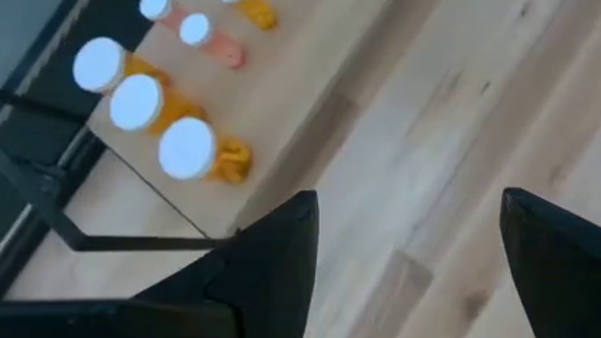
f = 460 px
The round white cap near (186, 152) lies roughly 26.3cm from the fingertips.
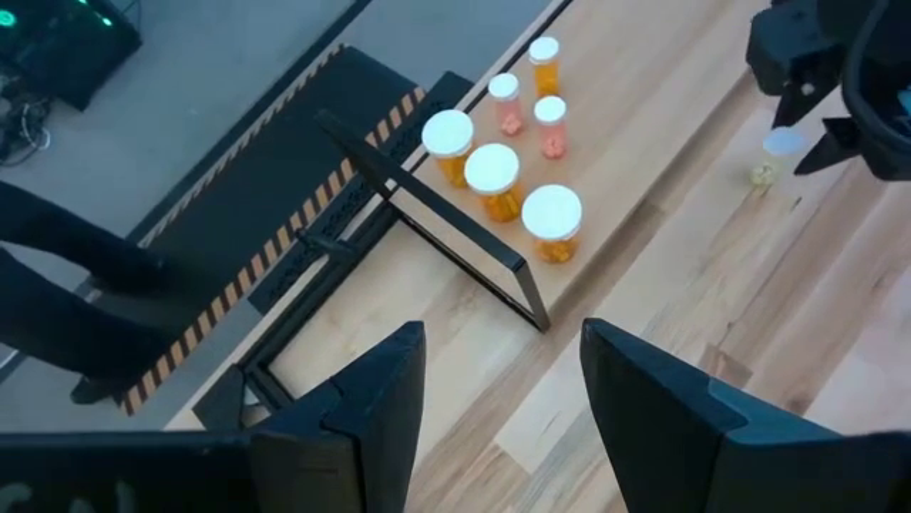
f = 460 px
The round white cap near (545, 44) lies roughly 37.8cm from the fingertips.
